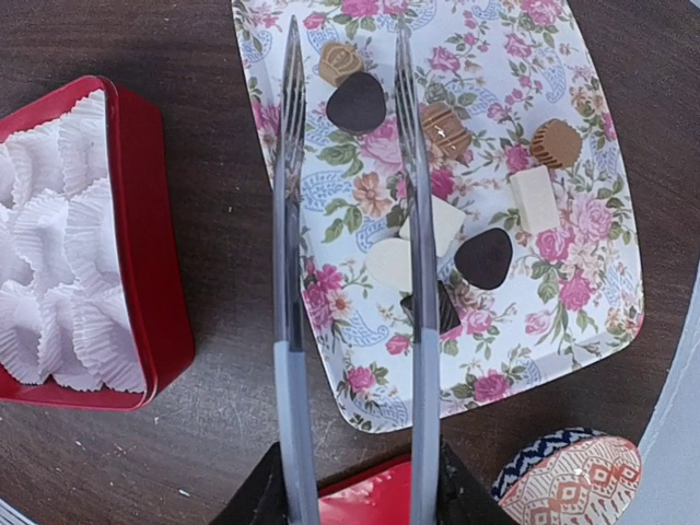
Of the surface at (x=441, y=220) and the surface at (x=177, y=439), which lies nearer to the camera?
The surface at (x=441, y=220) is the nearer one.
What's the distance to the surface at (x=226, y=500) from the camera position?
About 23.1cm.
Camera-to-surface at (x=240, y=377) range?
Somewhere near 22.0cm.
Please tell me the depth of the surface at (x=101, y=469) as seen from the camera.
I'd estimate 23.1cm.
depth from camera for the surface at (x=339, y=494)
22.4cm.
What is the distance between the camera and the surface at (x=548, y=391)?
I'd estimate 22.1cm.
